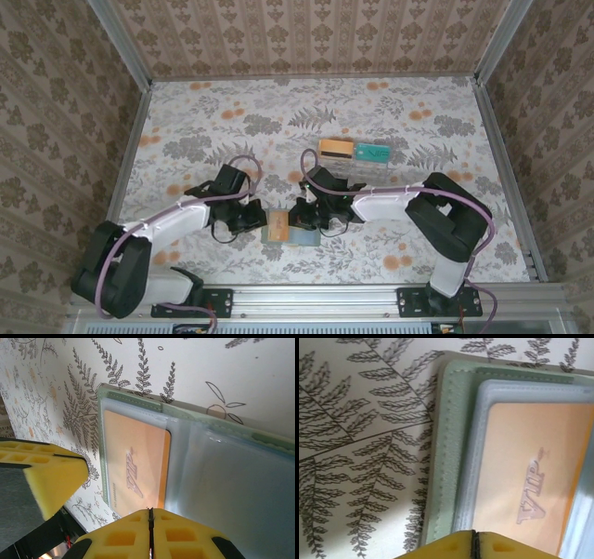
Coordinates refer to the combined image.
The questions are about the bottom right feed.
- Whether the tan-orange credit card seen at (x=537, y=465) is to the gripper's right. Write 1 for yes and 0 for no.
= 1
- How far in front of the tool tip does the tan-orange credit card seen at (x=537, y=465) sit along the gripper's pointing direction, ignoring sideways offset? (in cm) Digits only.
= 3.5
